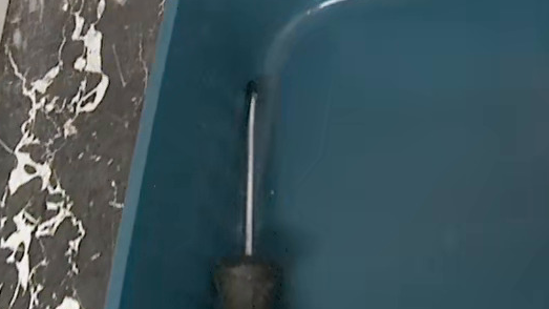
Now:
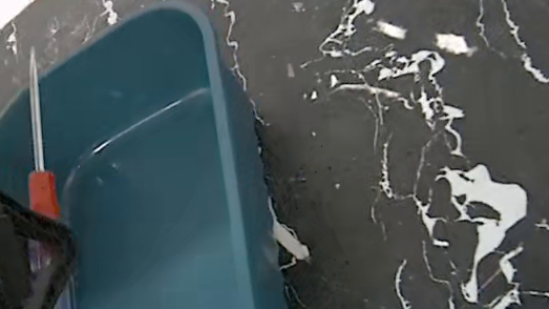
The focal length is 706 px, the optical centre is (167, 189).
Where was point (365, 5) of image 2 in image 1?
out of view
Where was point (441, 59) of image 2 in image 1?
out of view
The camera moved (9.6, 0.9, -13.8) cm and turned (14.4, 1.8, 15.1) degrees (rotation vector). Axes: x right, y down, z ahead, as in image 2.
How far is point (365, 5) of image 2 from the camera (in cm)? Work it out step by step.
Same point in image 1: out of view, so can't triangulate
Depth: about 38.1 cm
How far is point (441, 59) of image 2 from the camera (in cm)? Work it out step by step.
Same point in image 1: out of view, so can't triangulate
Depth: about 33.8 cm
